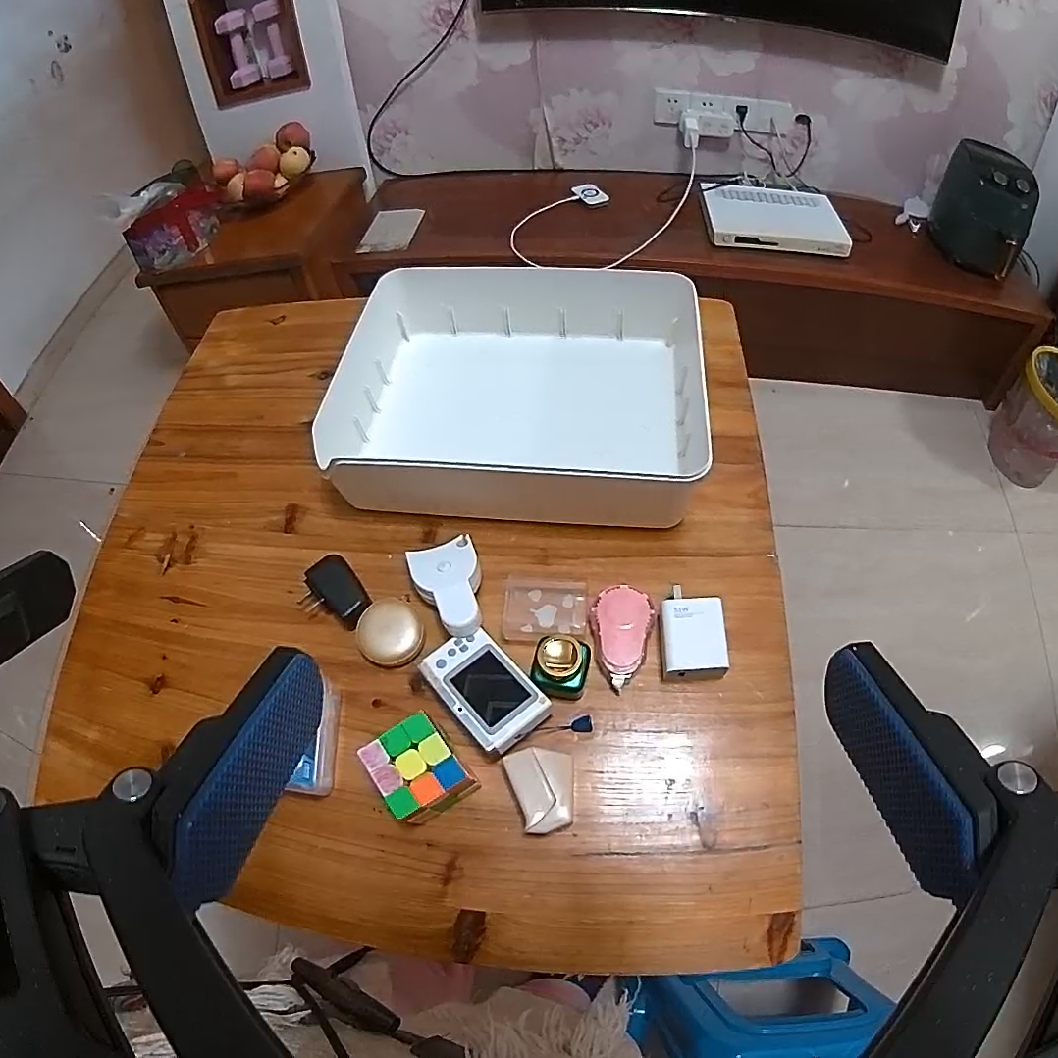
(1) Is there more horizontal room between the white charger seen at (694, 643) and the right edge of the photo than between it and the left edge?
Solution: No
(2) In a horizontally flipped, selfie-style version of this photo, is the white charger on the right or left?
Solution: Left
